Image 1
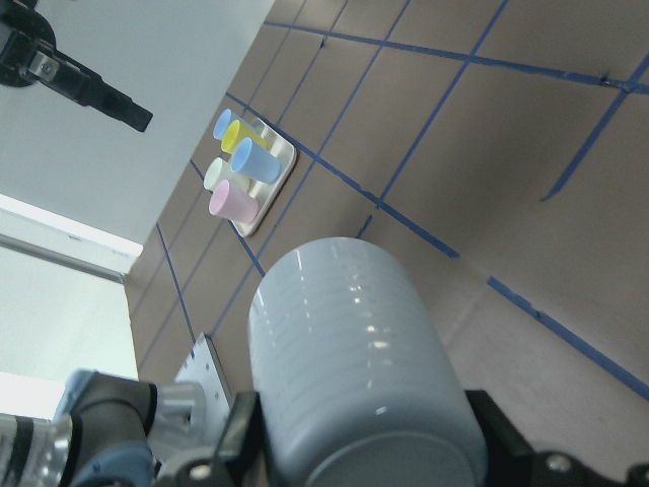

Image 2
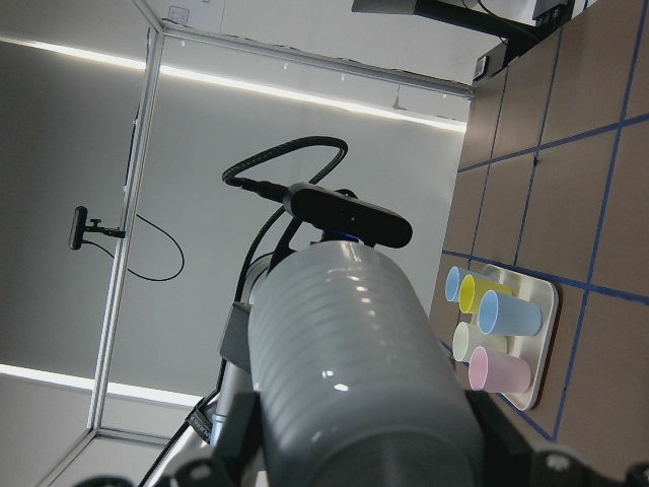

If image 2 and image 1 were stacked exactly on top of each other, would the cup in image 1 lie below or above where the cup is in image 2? Above.
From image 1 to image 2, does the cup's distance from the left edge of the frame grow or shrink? Grow.
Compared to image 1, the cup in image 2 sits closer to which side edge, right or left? Right.
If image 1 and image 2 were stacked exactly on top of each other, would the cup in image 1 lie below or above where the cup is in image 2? Above.
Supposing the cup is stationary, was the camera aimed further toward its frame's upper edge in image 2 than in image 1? Yes.
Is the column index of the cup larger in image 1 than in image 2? No.
